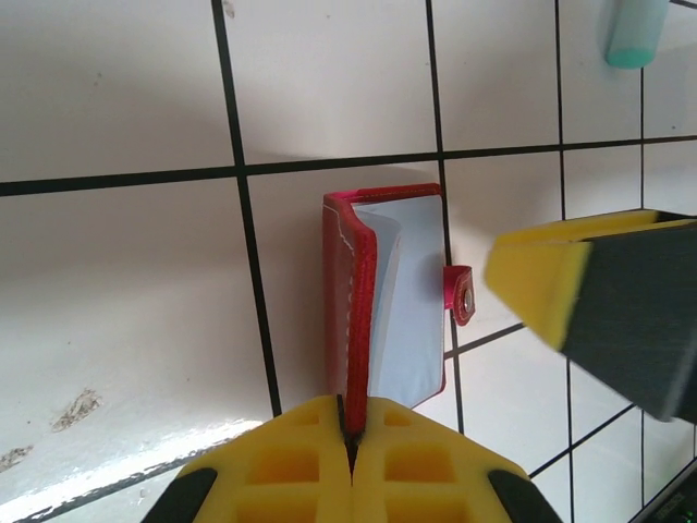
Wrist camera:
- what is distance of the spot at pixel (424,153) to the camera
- 20.2 centimetres
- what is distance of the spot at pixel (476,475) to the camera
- 6.2 centimetres
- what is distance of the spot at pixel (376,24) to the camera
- 18.3 centimetres
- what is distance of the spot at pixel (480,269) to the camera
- 22.9 centimetres
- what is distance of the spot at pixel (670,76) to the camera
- 32.2 centimetres
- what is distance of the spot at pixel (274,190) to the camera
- 16.5 centimetres
